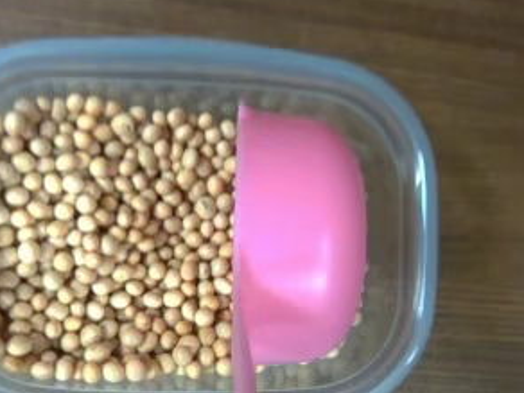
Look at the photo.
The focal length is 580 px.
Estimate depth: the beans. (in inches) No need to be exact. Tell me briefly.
Looks like 7 inches.

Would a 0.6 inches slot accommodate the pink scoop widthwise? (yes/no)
no

